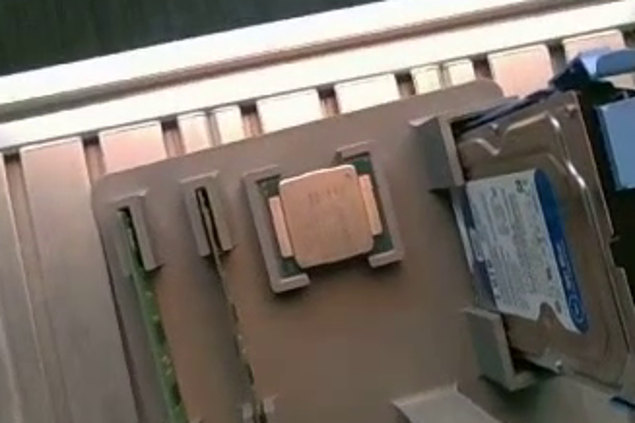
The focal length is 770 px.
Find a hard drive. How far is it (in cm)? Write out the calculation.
Position in the image: (562, 206)
Opposite edges: (546, 94), (610, 393)
Span in the image = √((610 − 546)² + (393 − 94)²) = 306 px
Actual span ≈ 10.3 cm
Depth = focal length × actual span ÷ span in the image = 770 × 10.3 ÷ 306 = 25.9 cm
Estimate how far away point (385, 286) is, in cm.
37.3
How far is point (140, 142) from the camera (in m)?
0.382
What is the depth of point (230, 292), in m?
0.363
